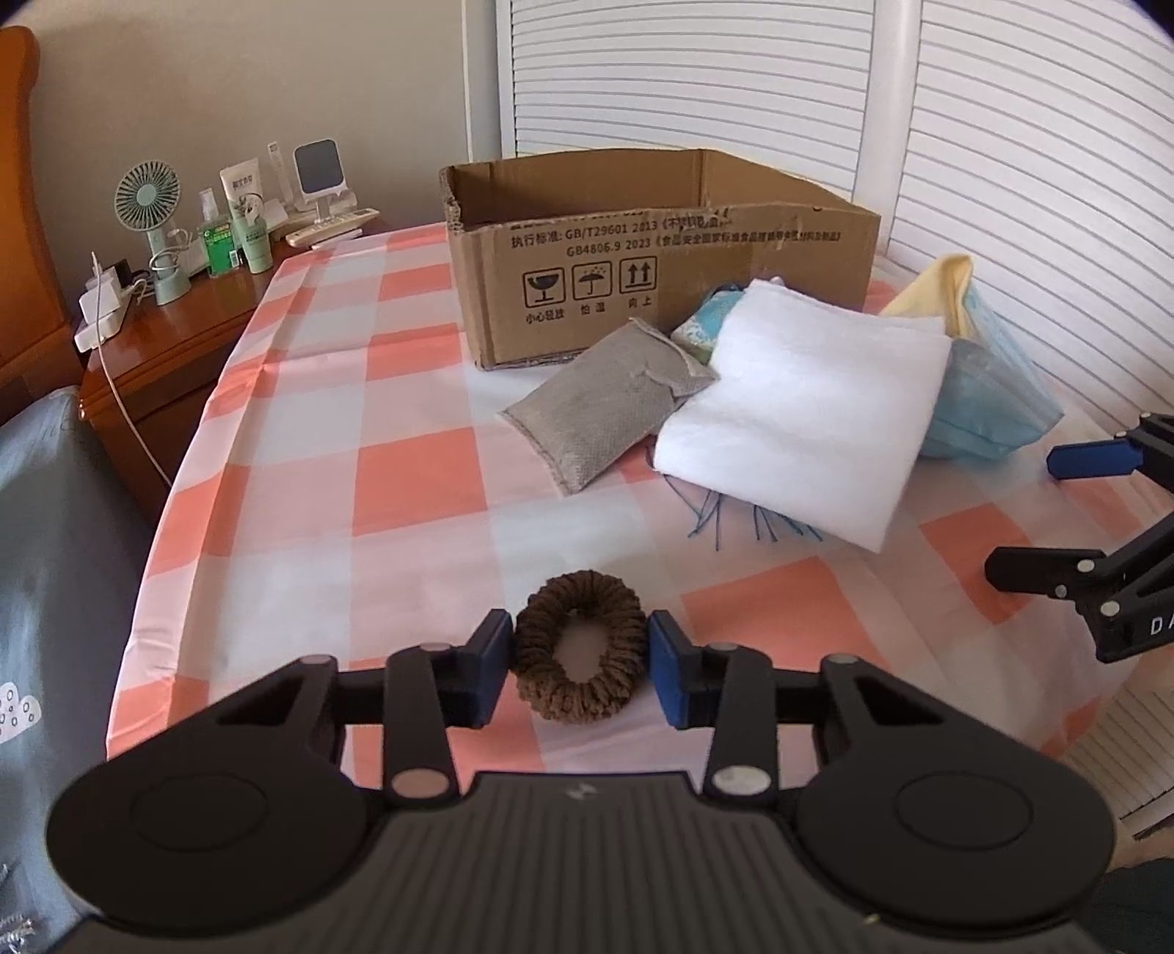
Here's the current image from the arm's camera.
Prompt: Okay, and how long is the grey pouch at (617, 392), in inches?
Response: About 3.0 inches.

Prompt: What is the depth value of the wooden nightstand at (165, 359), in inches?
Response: About 18.1 inches.

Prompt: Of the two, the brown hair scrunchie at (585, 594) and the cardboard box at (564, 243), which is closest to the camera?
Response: The brown hair scrunchie.

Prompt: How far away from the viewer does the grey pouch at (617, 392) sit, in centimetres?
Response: About 22.6 centimetres.

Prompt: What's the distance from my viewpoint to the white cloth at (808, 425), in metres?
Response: About 0.191 metres.

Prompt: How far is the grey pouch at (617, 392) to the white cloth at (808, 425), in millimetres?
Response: About 80 millimetres.

